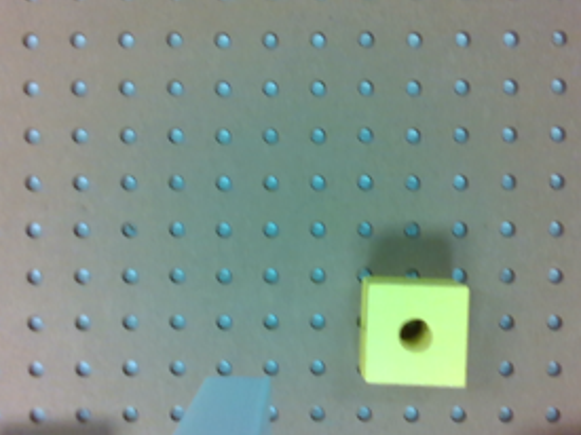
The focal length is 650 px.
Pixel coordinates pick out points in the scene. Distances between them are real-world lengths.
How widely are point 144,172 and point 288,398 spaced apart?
0.477ft

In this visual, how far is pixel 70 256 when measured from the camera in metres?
0.354

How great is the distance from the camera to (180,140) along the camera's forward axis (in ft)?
1.152

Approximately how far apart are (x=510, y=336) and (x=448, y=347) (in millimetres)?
50

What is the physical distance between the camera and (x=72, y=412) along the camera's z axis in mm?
356

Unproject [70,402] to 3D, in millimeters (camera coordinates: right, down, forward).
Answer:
(-120, 101, 356)

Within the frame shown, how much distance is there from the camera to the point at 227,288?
35.2 cm

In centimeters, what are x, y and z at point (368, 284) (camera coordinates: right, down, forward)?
(3.9, 3.3, 32.2)

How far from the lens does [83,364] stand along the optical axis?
355 millimetres

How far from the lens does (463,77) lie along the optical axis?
34.7 cm

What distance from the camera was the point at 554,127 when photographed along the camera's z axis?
13.63 inches

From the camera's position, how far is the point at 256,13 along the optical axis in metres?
0.349

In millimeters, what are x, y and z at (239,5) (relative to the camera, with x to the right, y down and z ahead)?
(-27, -113, 349)

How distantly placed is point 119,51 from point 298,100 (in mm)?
99

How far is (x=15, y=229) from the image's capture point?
355 millimetres

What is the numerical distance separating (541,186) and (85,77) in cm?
25.1

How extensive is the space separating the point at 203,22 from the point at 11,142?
0.399ft

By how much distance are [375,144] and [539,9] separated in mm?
112
